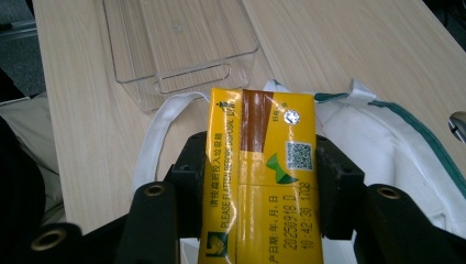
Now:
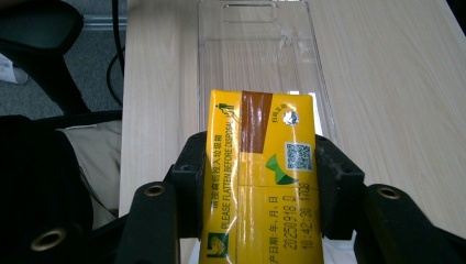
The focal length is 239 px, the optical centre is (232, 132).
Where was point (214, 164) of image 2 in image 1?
moved
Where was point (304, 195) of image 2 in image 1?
moved
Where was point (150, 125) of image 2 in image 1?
[73, 66]
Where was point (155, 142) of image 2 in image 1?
[81, 80]
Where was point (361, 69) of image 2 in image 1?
out of view
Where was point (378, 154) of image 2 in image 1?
[303, 46]
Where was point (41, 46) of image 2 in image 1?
out of view
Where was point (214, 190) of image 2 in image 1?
moved
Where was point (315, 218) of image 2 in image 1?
on the gripper
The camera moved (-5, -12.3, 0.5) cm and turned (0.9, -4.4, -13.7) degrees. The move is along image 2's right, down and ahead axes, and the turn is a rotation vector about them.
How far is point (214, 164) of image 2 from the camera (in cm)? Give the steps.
In image 1: it moved, so can't triangulate
Estimated depth: about 7.6 cm
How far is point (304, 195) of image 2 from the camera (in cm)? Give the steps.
In image 1: it moved, so can't triangulate
Estimated depth: about 7.4 cm
